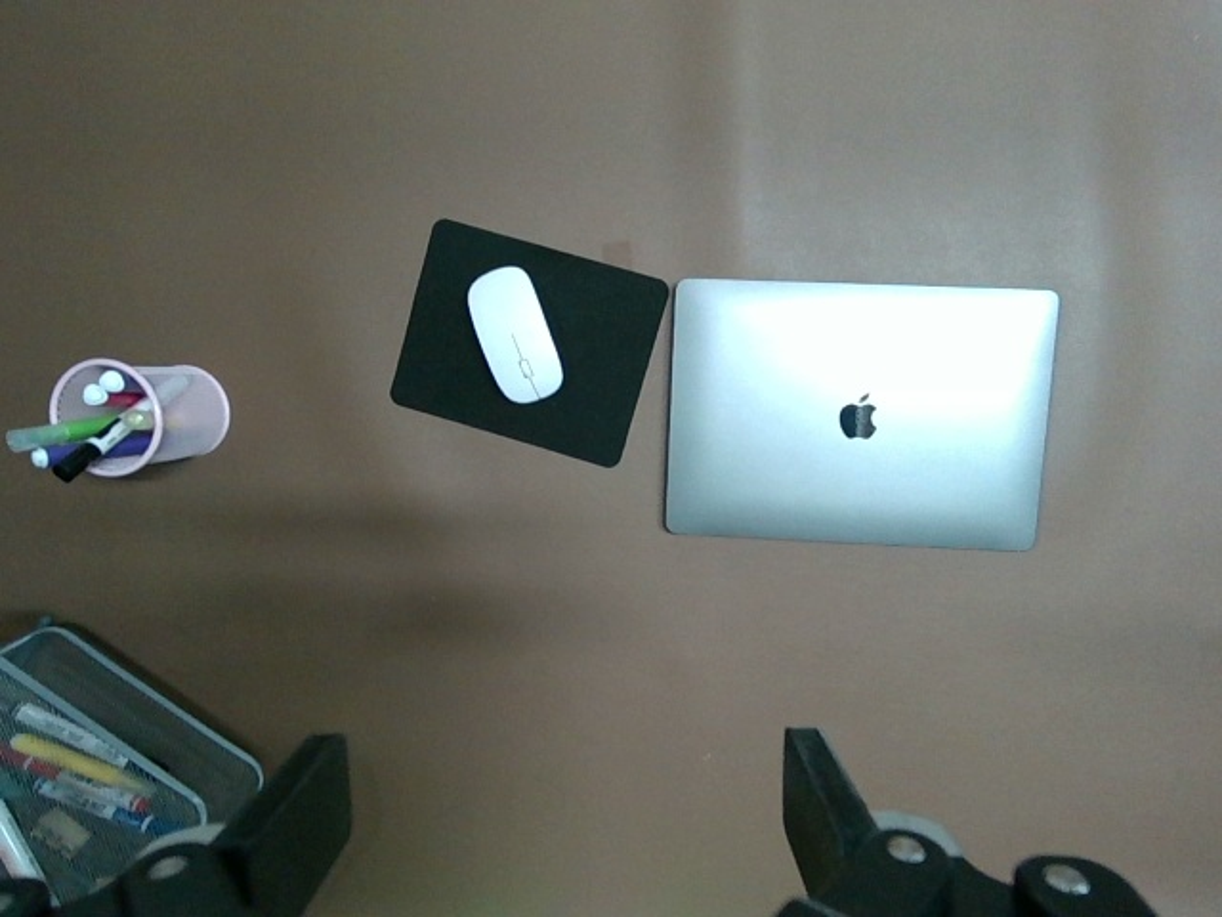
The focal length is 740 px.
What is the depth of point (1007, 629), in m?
0.615
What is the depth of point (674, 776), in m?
0.655
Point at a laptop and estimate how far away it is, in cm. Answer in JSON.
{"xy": [846, 411], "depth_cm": 60.2}
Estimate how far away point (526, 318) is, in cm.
59.9
